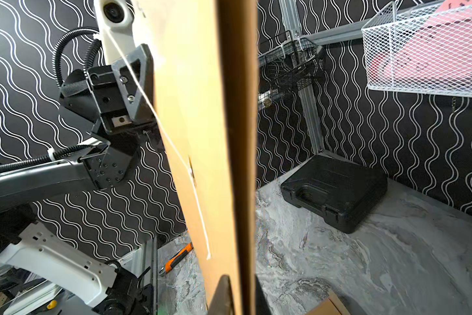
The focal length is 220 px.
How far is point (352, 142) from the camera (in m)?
0.754
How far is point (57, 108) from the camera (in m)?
0.584
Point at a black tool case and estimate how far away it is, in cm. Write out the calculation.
Pixel: (333, 187)
Opposite edges: (300, 167), (372, 207)
Apparent span = sqrt((372 - 300)^2 + (207 - 167)^2) = 82 px
True span ≈ 23.0 cm
Depth = focal length * true span / apparent span = 220 * 23.0 / 82 = 61.7 cm
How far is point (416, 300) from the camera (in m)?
0.388
